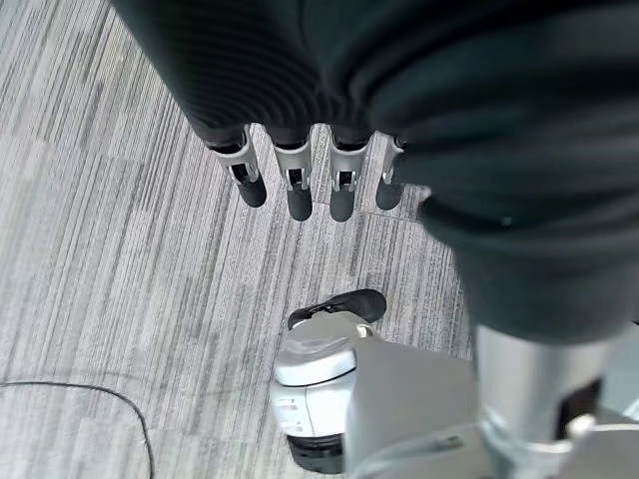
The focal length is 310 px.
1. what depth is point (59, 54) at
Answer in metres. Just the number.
0.576
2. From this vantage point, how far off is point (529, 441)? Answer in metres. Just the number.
0.107
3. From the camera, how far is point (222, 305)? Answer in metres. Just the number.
0.551
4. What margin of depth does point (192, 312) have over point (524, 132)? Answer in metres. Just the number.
0.493
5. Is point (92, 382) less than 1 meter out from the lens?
Yes
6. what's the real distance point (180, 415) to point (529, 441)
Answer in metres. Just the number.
0.563
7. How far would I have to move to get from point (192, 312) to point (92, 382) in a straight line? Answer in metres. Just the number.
0.192
